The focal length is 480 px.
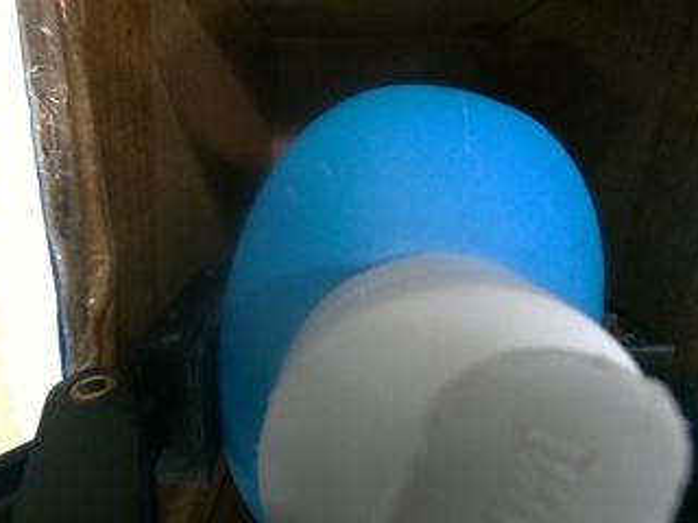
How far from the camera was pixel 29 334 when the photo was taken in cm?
25.0

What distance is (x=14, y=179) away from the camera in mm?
227

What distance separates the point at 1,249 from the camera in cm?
24.2

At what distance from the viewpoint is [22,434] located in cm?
27.2

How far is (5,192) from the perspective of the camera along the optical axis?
0.231m

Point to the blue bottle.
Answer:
[415,271]

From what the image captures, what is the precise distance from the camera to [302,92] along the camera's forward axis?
0.739 ft

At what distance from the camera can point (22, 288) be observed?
24.4 cm
